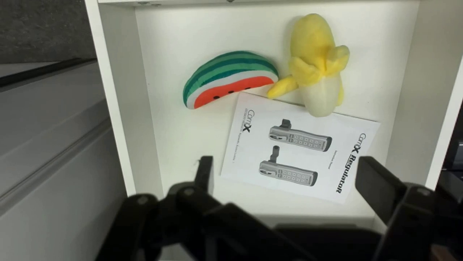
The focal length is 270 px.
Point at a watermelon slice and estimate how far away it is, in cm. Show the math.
Position in the image: (232, 77)
Endpoints: (183, 90), (270, 61)
Apparent span = sqrt((270 - 183)^2 + (90 - 61)^2) = 92 px
Physical span: about 12.1 cm
Distance from the camera = focal length * physical span / apparent span = 270 * 12.1 / 92 = 35.5 cm
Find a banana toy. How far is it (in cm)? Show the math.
Position in the image: (314, 65)
Endpoints: (303, 102), (330, 29)
Apparent span = sqrt((330 - 303)^2 + (102 - 29)^2) = 78 px
Physical span: about 9.2 cm
Distance from the camera = focal length * physical span / apparent span = 270 * 9.2 / 78 = 31.8 cm
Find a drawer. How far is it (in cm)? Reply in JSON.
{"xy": [188, 144], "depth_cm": 43.2}
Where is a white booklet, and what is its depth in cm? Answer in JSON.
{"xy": [300, 148], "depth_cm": 41.8}
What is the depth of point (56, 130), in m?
0.383
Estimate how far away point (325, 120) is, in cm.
39.7
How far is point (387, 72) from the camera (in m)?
0.366
